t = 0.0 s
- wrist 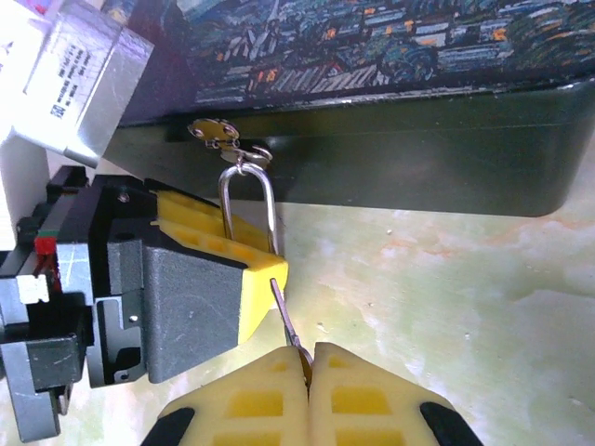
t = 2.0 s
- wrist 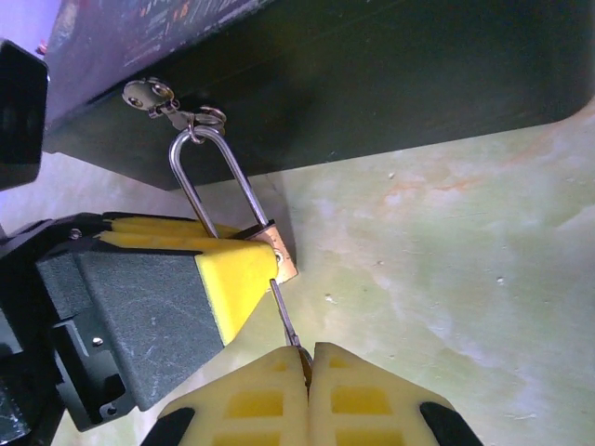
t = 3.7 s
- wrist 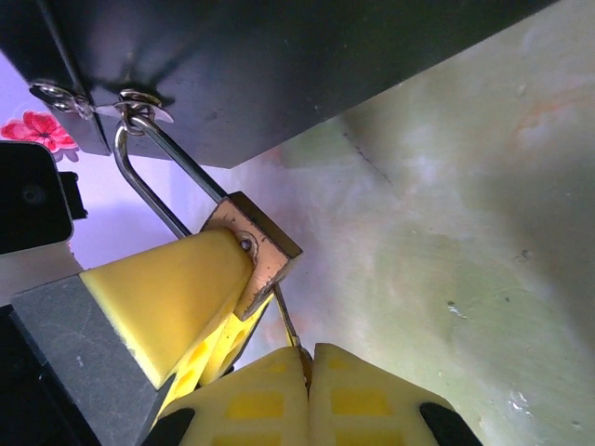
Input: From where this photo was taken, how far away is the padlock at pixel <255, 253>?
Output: 9.7 centimeters.
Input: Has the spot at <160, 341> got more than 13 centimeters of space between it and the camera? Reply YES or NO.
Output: NO
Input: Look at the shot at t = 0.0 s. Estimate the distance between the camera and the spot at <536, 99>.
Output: Its depth is about 8.4 centimeters.
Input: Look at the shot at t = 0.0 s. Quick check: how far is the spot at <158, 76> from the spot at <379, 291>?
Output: My estimate is 13.7 centimeters.
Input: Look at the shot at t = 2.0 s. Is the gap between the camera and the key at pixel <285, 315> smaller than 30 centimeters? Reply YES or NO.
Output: YES
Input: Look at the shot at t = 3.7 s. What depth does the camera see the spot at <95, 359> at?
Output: 9.3 centimeters, roughly.
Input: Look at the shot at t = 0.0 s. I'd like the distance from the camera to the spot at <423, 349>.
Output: About 14.9 centimeters from the camera.
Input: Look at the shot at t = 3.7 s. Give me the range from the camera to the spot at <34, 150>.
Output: Roughly 14.5 centimeters from the viewpoint.
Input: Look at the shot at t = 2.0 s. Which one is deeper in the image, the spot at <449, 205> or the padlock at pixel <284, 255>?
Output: The padlock at pixel <284, 255> sits farther back.
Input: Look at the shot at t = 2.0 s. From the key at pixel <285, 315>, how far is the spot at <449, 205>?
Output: That's roughly 7.3 centimeters.
